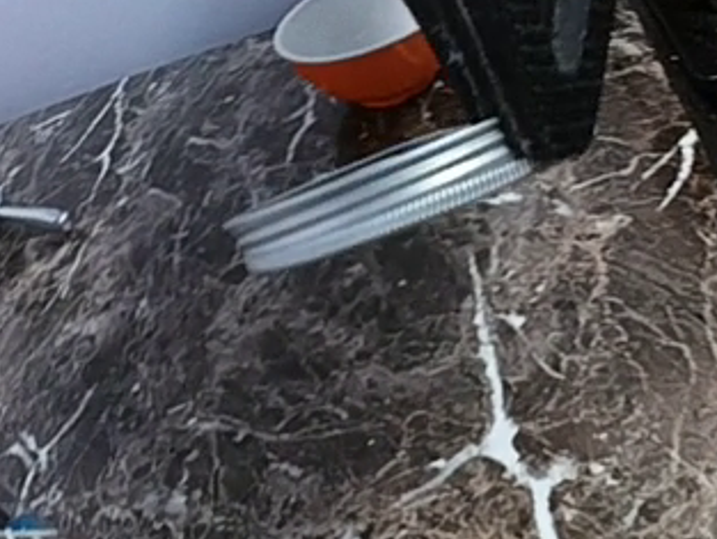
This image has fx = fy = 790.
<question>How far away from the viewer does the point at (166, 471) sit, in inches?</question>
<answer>12.7 inches</answer>
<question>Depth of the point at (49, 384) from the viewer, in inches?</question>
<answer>15.4 inches</answer>
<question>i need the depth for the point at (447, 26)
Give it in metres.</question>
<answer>0.129 metres</answer>
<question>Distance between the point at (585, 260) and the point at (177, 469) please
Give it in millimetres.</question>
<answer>194 millimetres</answer>
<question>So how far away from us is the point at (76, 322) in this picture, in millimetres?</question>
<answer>423 millimetres</answer>
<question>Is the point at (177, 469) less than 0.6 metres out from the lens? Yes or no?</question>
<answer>yes</answer>
